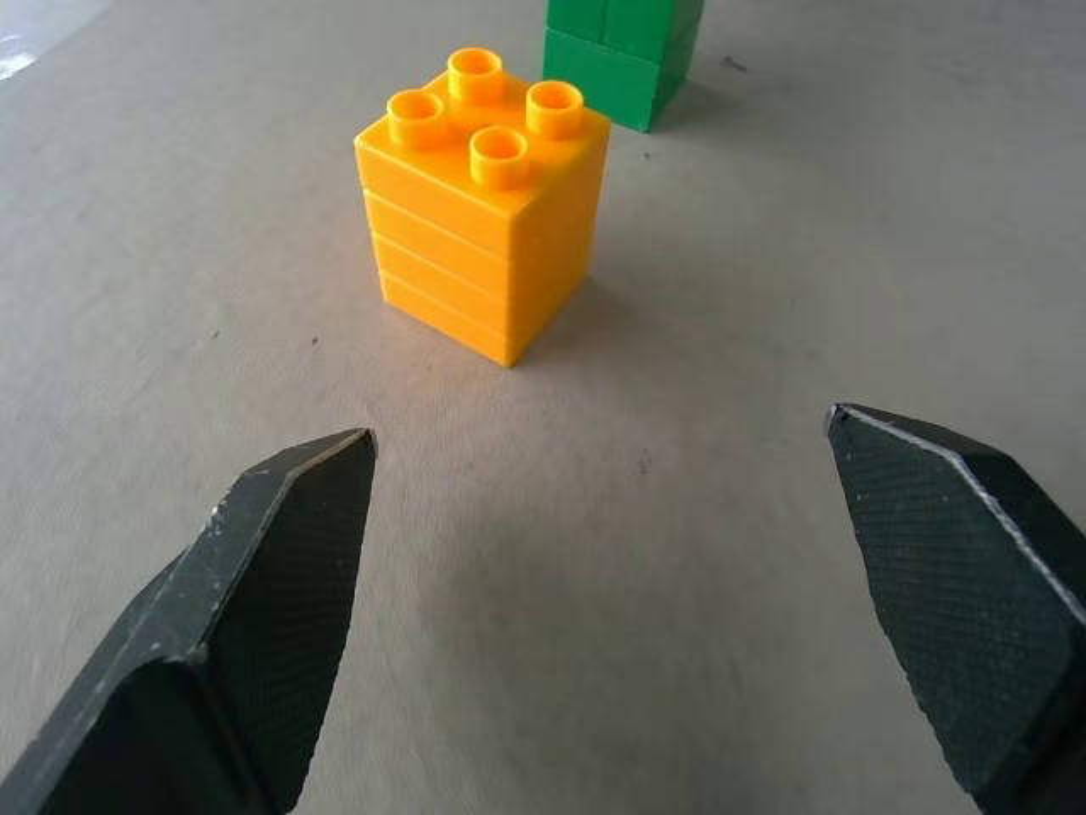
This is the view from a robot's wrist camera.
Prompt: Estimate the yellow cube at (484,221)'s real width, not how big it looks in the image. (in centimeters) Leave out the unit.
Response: 5.0

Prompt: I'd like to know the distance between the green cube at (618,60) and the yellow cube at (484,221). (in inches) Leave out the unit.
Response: 3.3

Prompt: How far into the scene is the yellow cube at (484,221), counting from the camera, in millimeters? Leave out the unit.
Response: 111

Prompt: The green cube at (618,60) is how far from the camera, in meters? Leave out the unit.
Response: 0.167

